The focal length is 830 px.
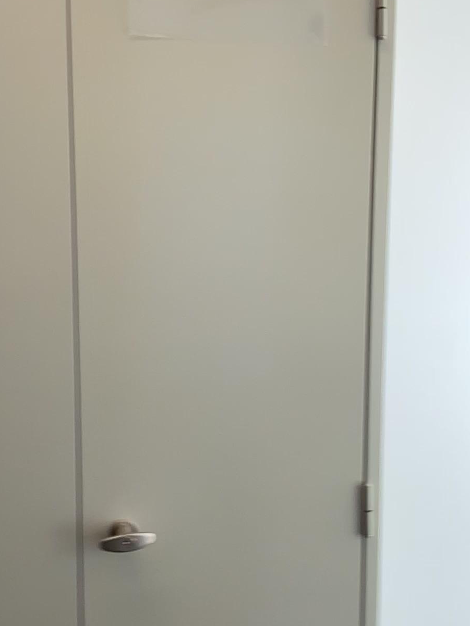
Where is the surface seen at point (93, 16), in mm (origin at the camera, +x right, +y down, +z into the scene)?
(-199, -416, 1168)

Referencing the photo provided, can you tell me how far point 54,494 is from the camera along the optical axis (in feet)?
4.06

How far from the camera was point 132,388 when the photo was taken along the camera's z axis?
1251 mm

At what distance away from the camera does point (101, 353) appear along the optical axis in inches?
48.4

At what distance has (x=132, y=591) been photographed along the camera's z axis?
1.29 m

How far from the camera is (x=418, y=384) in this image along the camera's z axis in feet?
6.49

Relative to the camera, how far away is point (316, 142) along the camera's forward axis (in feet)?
4.22

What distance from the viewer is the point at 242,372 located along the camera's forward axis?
1301 mm

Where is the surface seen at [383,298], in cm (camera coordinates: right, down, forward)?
(25, -2, 139)

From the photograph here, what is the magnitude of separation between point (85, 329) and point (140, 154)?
0.27 m

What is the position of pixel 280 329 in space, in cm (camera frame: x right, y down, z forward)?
(7, 3, 131)

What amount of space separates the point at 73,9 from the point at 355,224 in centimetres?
53

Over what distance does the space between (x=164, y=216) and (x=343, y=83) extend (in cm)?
35

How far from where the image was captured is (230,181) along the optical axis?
126cm

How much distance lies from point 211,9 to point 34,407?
25.1 inches

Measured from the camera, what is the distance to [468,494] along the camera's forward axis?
2.05 metres
